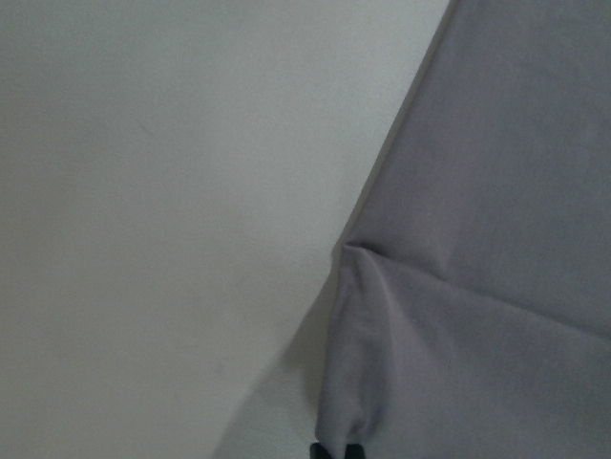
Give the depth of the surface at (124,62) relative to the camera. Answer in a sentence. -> The photo places the surface at (124,62) at a depth of 7.9 inches.
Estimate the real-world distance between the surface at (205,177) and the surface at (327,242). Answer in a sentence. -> Going straight from the surface at (205,177) to the surface at (327,242) covers 2.4 inches.
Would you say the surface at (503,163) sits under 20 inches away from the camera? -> yes
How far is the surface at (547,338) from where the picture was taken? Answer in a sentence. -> Measured from the camera, the surface at (547,338) is 8.0 inches away.
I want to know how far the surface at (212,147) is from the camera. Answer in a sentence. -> The photo places the surface at (212,147) at a depth of 7.9 inches.
